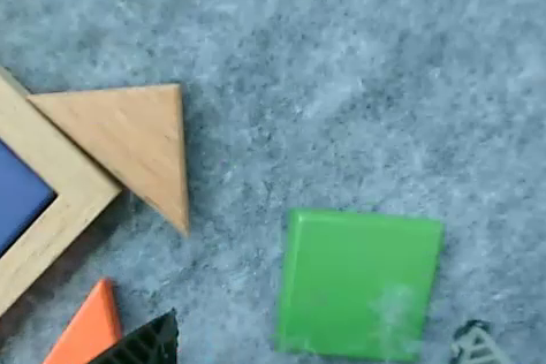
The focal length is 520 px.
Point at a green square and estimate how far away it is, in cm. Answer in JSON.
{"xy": [357, 283], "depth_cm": 12.5}
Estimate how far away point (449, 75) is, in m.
0.113
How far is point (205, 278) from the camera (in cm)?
12.9
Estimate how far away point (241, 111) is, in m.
0.117
